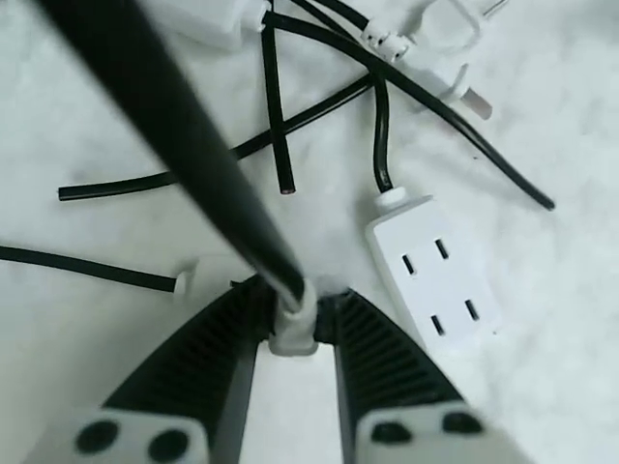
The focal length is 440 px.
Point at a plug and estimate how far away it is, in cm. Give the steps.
Position in the image: (293, 336)
Edges: (275, 317), (315, 317)
Apparent span = 315 − 275 = 40 px
Actual span ≈ 1.1 cm
Distance from the camera = focal length × actual span ÷ apparent span = 440 × 1.1 ÷ 40 = 12.1 cm
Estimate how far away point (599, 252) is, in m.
0.165
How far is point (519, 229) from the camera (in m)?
0.168
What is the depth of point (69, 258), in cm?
18.0
